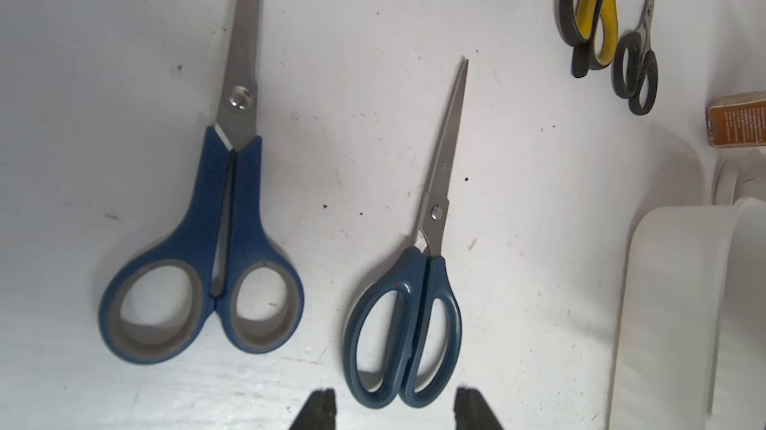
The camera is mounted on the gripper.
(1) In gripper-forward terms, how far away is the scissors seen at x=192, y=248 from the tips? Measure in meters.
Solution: 0.045
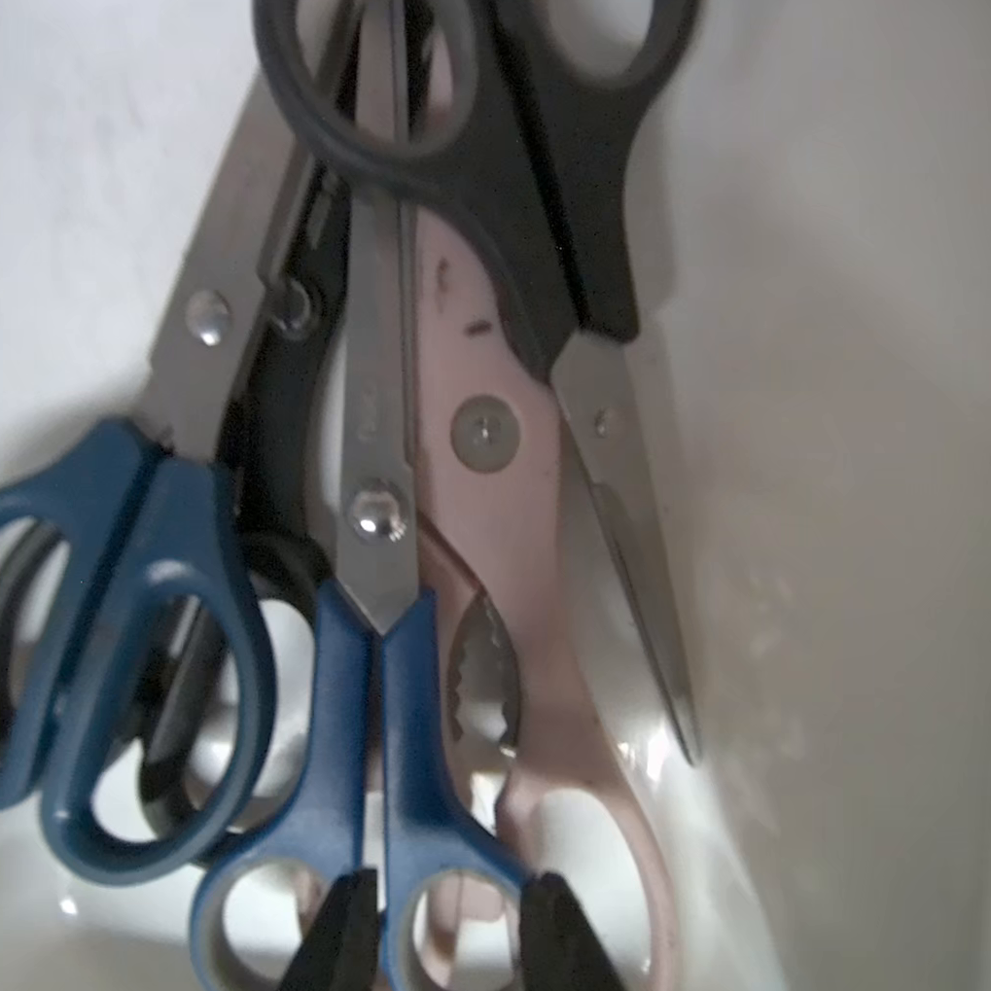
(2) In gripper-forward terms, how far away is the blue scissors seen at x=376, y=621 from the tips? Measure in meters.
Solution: 0.019
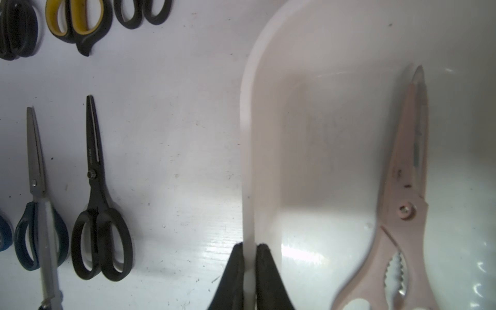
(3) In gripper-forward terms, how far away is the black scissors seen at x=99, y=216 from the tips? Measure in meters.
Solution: 0.061
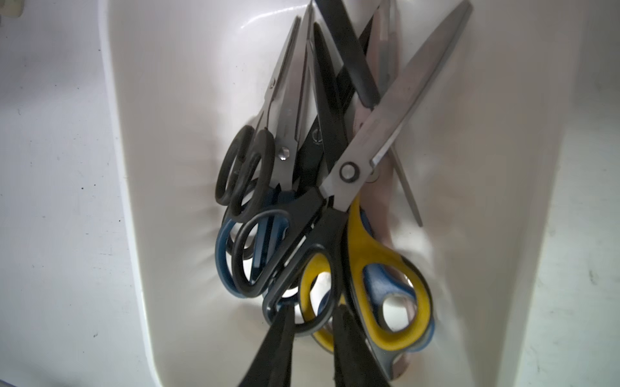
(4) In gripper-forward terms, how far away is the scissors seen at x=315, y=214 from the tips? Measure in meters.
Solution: 0.021
